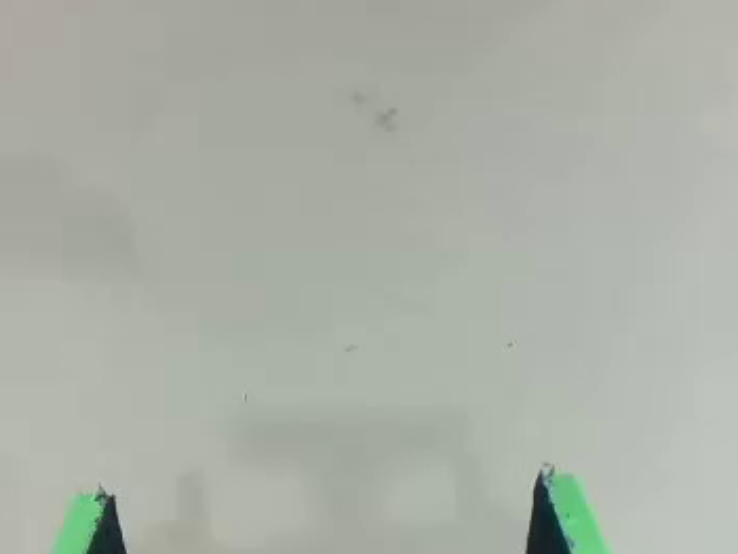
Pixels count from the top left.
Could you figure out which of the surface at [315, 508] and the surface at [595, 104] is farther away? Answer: surface at [595, 104]
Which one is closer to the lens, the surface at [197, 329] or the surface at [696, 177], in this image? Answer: surface at [197, 329]
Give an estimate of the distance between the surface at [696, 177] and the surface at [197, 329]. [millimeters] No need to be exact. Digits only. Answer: 210
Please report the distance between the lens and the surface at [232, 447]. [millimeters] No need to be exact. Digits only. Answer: 245
